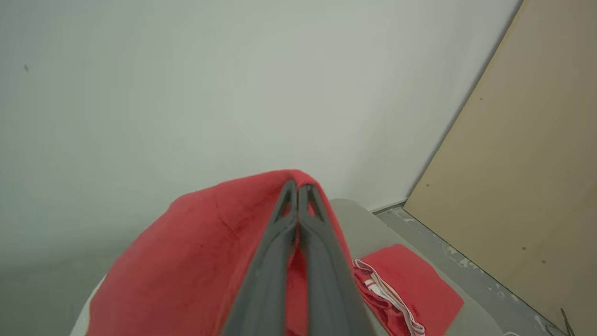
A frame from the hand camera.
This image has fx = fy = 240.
I want the one farther from the camera, the spot at pixel (116, 183) or the spot at pixel (544, 170).
[A] the spot at pixel (544, 170)
[B] the spot at pixel (116, 183)
A
If I'm looking through this camera, how far away is the spot at pixel (64, 295)?
[A] 51.3 centimetres
[B] 26.8 centimetres
B
How far is the spot at pixel (116, 183) away from the spot at pixel (328, 76)?
[A] 103.0 centimetres
[B] 54.6 centimetres
B
